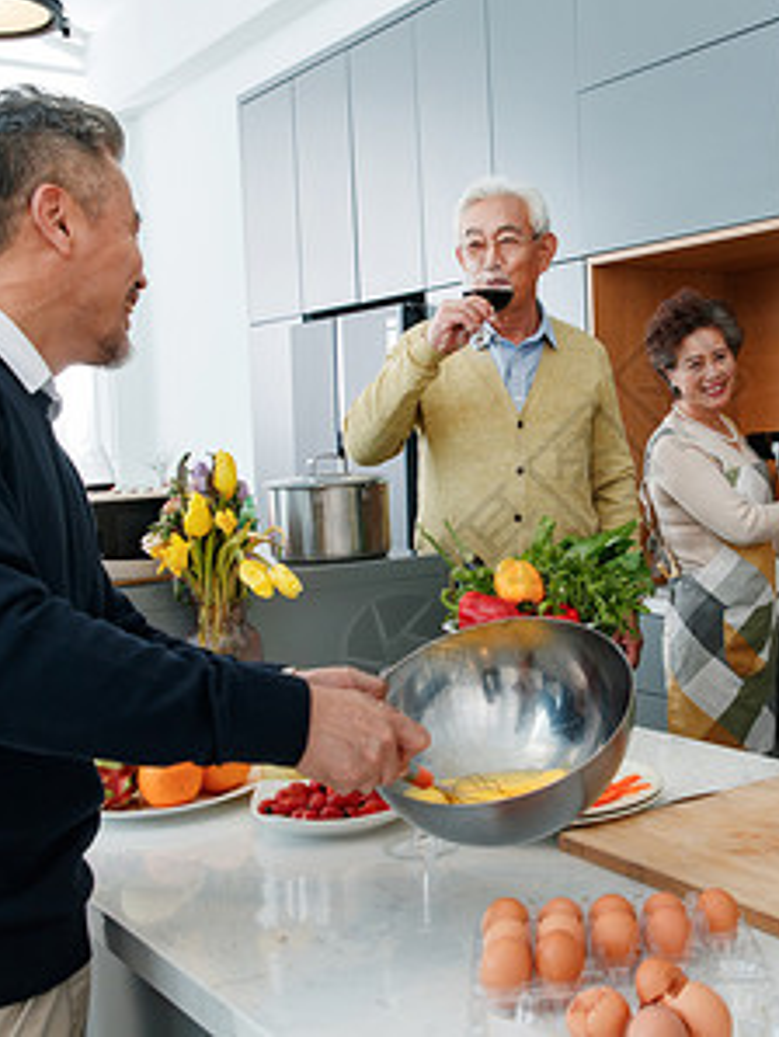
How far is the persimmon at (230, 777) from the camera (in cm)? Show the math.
Edge pixels: (202, 781), (251, 776)
Actual span ≈ 5.8 cm
Span in the image = √((251 − 202)² + (781 − 776)²) = 49 px
Focal length ≈ 1260 px
Depth = focal length × actual span ÷ span in the image = 1260 × 5.8 ÷ 49 = 149.1 cm
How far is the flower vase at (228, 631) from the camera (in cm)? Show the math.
Edge pixels: (194, 639), (261, 639)
Actual span ≈ 9.9 cm
Span in the image = 261 − 194 = 67 px
Depth = focal length × actual span ÷ span in the image = 1260 × 9.9 ÷ 67 = 186.2 cm
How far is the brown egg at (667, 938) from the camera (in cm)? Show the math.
Edge pixels: (667, 908), (667, 959)
Actual span ≈ 3.9 cm
Span in the image = 959 − 908 = 51 px
Depth = focal length × actual span ÷ span in the image = 1260 × 3.9 ÷ 51 = 96.4 cm
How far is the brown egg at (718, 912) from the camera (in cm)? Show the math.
Edge pixels: (718, 888), (718, 936)
Actual span ≈ 3.7 cm
Span in the image = 936 − 888 = 48 px
Depth = focal length × actual span ÷ span in the image = 1260 × 3.7 ÷ 48 = 97.1 cm
